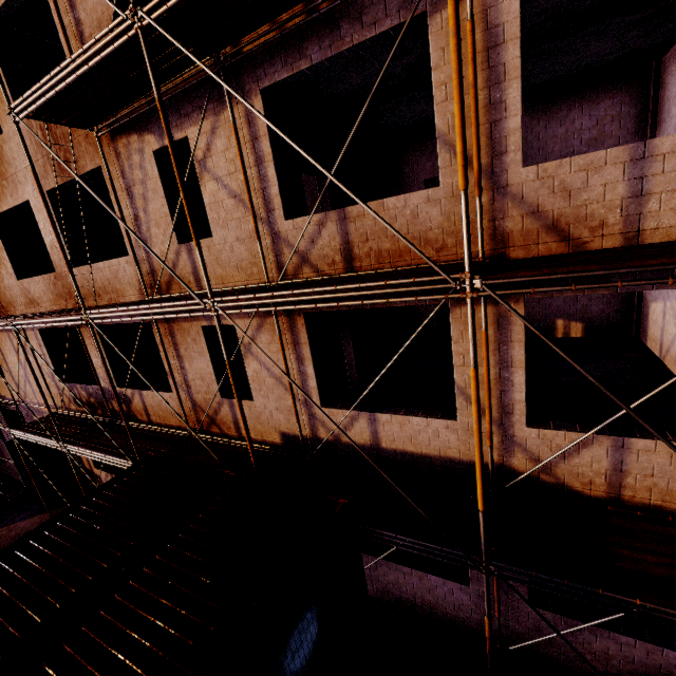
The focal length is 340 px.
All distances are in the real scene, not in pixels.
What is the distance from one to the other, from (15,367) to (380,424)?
667 inches

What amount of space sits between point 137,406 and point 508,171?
1193cm

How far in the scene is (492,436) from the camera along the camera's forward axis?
5.72 m

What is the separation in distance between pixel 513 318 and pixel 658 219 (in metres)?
1.99

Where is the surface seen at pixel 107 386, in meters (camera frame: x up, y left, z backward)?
(-1.65, 7.94, -11.63)

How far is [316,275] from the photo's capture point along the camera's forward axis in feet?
21.5

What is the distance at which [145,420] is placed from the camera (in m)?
11.2

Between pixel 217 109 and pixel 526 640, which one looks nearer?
pixel 217 109

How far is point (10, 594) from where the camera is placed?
450 centimetres

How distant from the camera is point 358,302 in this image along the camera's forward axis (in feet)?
14.4

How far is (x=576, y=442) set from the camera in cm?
518

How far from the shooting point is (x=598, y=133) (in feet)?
32.8

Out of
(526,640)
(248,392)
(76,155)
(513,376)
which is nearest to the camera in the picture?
(513,376)

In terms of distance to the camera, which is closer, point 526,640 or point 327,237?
point 327,237

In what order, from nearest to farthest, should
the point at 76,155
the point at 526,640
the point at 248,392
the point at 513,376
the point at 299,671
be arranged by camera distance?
1. the point at 299,671
2. the point at 513,376
3. the point at 526,640
4. the point at 76,155
5. the point at 248,392

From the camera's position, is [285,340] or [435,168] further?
[435,168]

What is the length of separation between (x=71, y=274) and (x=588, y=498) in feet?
35.3

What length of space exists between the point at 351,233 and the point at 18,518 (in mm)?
18195

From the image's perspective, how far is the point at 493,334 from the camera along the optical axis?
17.8ft

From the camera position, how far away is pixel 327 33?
5.15 m

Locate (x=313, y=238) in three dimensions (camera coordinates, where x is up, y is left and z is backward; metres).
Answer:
(1.87, 0.47, -6.34)

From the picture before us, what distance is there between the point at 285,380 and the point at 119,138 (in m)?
6.74

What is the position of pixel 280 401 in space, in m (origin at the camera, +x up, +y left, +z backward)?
(-1.53, 1.37, -8.07)
